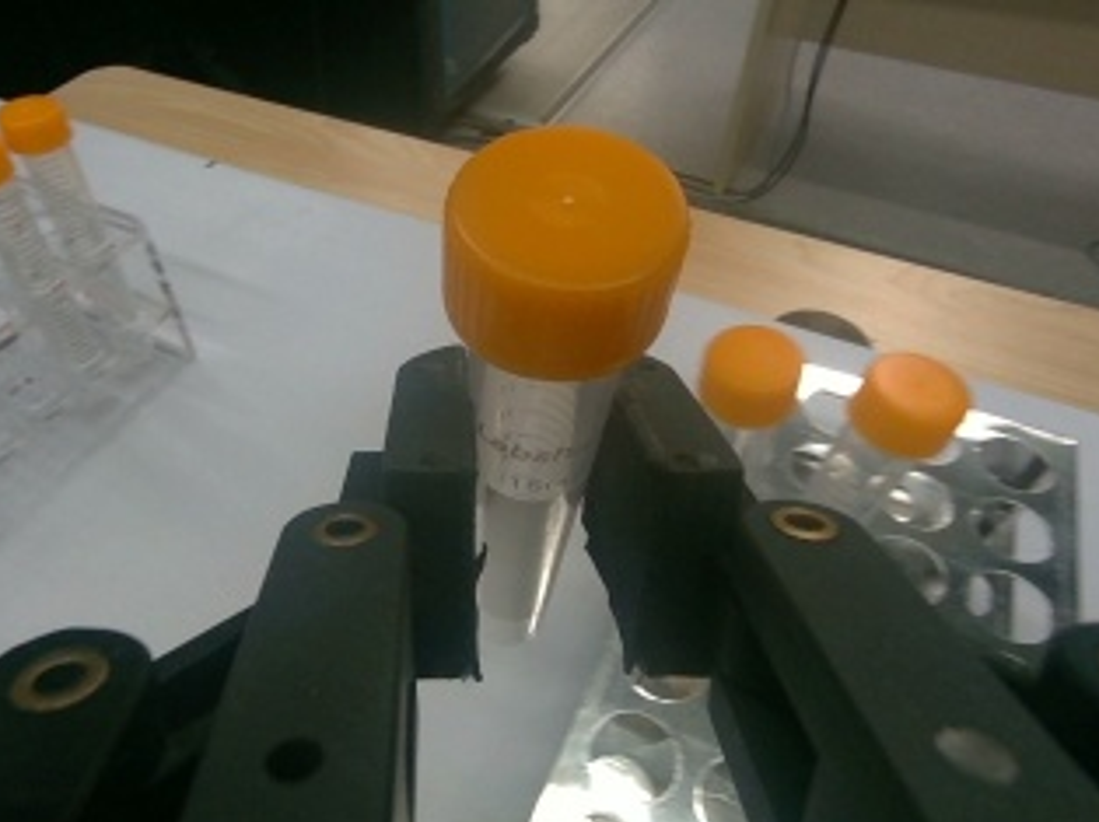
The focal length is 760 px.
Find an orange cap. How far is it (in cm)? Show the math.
Location: (565, 204)
Opposite edges: (567, 127), (567, 379)
Apparent size = 379 - 127 = 252 px
Actual size: about 2.0 cm
Distance from the camera = focal length * actual size / apparent size = 760 * 2.0 / 252 = 6.0 cm
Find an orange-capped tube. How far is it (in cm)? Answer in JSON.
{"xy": [911, 400], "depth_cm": 14.8}
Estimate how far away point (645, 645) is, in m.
0.082
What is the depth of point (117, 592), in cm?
26.8
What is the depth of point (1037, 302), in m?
0.388
